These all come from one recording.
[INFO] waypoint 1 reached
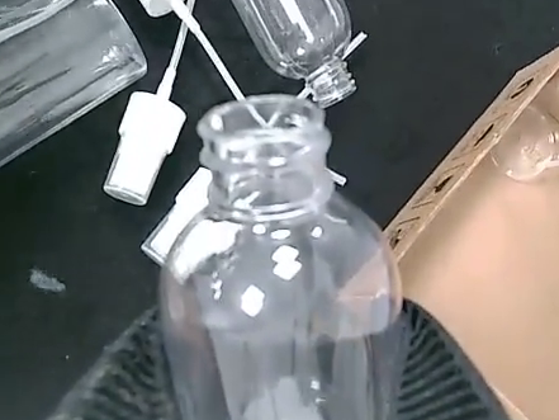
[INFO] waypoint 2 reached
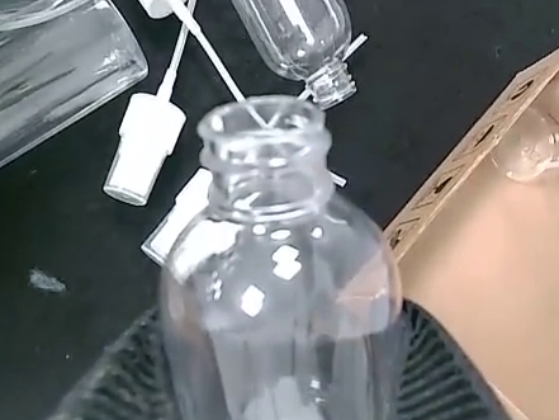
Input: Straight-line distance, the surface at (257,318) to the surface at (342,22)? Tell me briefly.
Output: Approximately 18.0 centimeters.
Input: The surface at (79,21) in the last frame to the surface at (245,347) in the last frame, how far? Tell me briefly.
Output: Close to 17.7 centimeters.
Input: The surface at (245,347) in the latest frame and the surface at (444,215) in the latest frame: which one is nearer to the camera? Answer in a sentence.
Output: The nearer one is the surface at (245,347) in the latest frame.
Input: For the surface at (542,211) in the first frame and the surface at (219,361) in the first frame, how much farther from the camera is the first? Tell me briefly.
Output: About 17.8 centimeters further away.
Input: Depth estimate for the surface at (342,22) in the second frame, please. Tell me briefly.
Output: 24.9 centimeters or so.
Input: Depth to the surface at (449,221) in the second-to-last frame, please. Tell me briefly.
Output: Looks like 27.4 centimeters.
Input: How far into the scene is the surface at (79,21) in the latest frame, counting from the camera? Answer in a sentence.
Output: I'd say 23.2 centimeters.
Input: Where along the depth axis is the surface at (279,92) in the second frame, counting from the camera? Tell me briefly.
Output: 26.3 centimeters or so.
